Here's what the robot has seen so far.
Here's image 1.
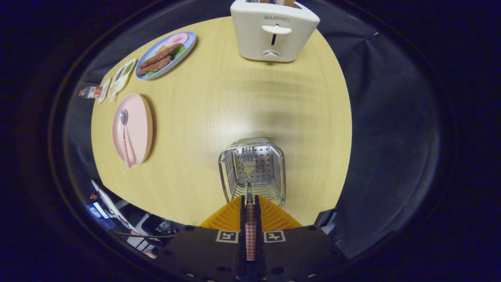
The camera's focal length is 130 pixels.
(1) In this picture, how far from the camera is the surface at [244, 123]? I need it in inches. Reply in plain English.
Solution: About 9.4 in from the camera.
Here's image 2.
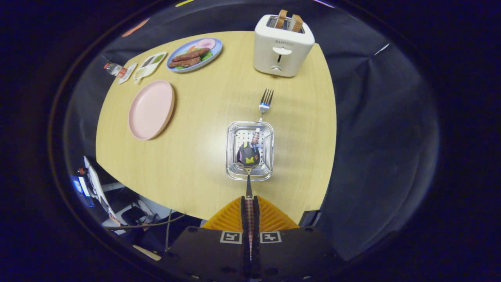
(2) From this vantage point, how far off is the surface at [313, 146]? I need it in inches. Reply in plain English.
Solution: Estimated at 12.0 in.
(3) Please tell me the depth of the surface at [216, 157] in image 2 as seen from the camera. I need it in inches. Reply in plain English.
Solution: Around 12.1 in.
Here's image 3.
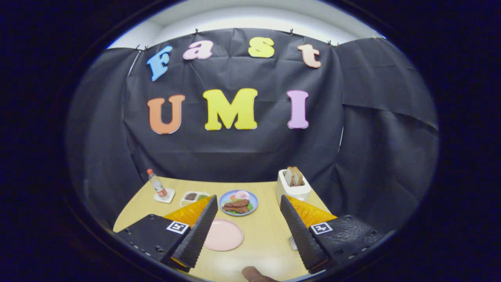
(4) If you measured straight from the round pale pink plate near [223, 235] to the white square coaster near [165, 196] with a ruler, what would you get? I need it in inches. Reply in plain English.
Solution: Close to 15.6 in.
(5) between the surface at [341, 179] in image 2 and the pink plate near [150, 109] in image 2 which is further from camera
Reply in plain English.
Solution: The surface at [341, 179] in image 2 is the more distant one.
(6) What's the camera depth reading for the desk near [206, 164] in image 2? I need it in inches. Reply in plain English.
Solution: It's 12.0 in away.
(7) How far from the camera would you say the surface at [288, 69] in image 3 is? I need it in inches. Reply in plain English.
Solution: About 29.1 in from the camera.
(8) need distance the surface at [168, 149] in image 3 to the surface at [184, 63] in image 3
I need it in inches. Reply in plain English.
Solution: Around 30.4 in.
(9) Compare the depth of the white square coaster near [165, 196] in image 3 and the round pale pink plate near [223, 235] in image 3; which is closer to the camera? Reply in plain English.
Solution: The round pale pink plate is closest.
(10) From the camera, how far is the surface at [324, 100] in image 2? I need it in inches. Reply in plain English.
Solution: Somewhere near 12.2 in.
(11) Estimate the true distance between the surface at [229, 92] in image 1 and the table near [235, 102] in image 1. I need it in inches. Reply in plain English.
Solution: About 1.1 in.
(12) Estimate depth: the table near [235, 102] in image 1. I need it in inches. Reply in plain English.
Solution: Roughly 9.2 in from the viewpoint.
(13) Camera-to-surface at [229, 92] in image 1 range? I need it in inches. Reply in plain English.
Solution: The surface at [229, 92] in image 1 sits about 9.0 in away.
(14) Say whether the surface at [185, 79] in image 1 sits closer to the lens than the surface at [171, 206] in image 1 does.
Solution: Yes
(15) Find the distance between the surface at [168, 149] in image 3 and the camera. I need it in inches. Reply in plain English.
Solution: 30.9 in.
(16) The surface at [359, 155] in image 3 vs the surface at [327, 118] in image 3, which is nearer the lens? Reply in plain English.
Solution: The surface at [359, 155] in image 3 is the nearer one.
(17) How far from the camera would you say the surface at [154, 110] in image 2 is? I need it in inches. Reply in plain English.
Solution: Maybe 11.3 in.
